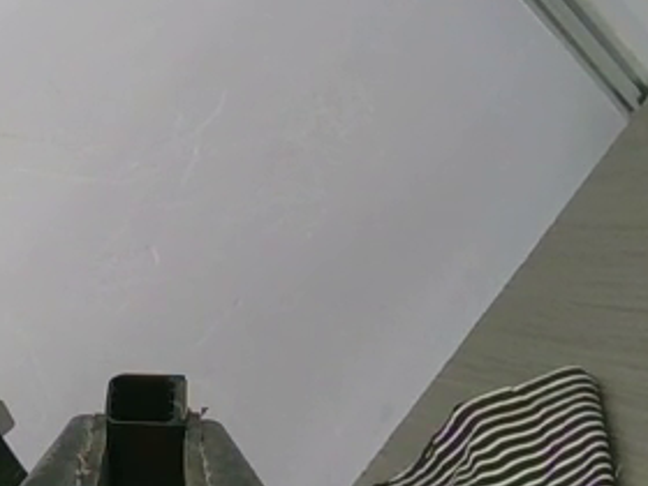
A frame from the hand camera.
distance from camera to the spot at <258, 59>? About 82.0 cm
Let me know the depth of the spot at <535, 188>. About 94.2 cm
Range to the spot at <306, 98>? About 84.0 cm
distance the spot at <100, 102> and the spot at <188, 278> About 16.9 cm
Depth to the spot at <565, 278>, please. About 80.8 cm
